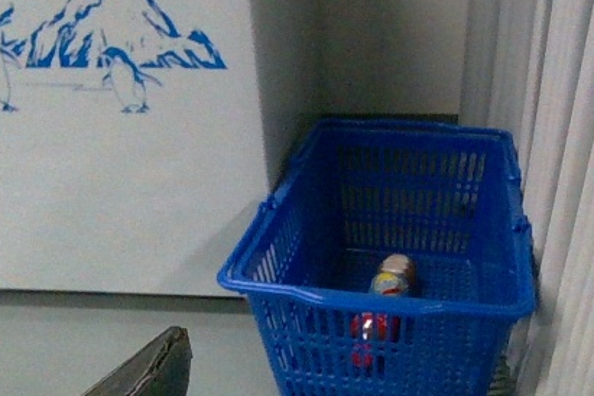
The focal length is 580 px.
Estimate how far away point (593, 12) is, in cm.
47.4
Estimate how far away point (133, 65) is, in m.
0.68
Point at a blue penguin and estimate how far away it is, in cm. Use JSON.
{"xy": [123, 75], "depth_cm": 68.8}
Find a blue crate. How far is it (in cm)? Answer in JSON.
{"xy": [362, 207], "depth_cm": 99.5}
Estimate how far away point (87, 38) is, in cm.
66.5
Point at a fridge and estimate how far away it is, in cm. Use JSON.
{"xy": [114, 36], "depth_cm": 66.4}
